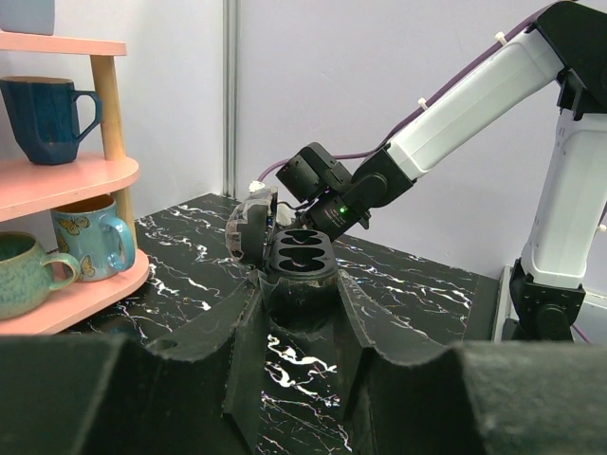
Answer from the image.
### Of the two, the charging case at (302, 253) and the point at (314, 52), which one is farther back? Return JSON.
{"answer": "point at (314, 52)"}

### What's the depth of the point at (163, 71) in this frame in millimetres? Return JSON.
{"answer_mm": 781}

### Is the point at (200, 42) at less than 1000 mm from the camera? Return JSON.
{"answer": true}

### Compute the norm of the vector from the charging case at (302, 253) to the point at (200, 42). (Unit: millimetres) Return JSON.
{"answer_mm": 864}

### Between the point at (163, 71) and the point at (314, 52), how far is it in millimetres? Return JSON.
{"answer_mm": 330}

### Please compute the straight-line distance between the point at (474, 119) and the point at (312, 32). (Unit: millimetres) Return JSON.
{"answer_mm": 553}

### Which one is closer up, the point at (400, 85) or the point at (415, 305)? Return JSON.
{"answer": "point at (415, 305)"}

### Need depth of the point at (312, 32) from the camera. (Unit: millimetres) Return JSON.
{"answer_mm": 807}

